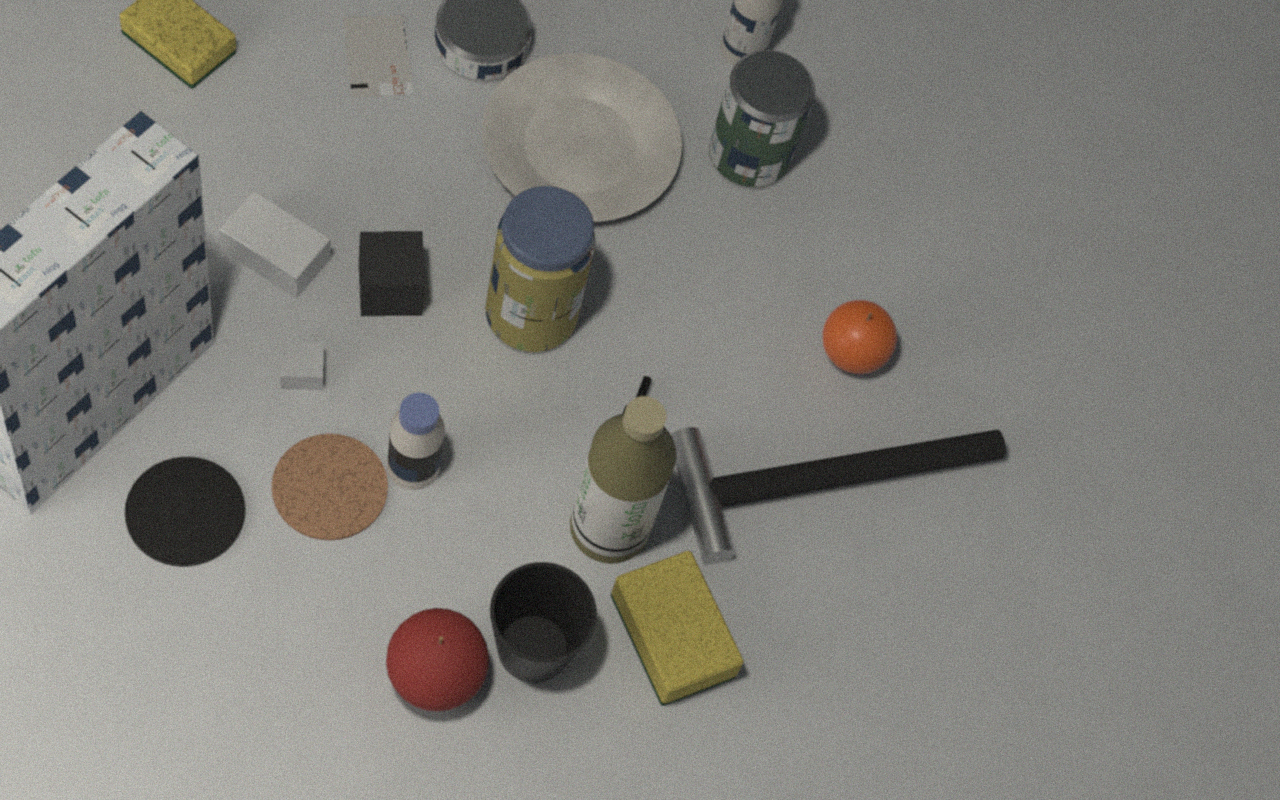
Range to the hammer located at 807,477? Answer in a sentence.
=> The hammer located at 807,477 sits about 1.71 m away.
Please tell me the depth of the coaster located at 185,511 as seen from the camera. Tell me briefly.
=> Roughly 1.64 m from the viewpoint.
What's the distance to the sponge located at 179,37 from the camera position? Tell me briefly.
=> 1.81 m, roughly.
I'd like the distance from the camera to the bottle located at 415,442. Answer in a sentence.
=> The bottle located at 415,442 sits about 1.62 m away.
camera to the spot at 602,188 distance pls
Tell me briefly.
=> Depth: 1.83 m.
